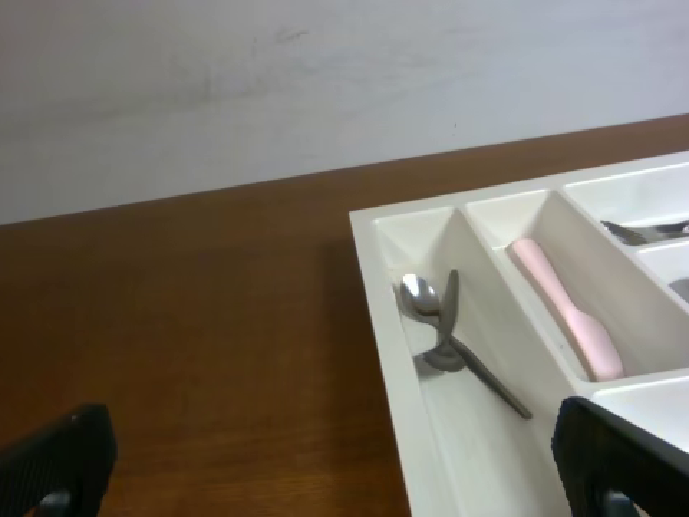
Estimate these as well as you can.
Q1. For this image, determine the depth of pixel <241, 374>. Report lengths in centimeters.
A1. about 33.9 centimeters

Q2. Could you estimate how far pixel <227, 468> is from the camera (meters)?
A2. about 0.276 meters

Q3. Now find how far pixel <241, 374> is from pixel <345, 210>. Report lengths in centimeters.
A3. about 23.9 centimeters

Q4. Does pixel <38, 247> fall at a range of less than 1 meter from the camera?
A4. yes

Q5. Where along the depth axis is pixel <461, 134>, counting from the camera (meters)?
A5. about 0.598 meters

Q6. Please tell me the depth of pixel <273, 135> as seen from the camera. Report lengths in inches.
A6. about 23.2 inches

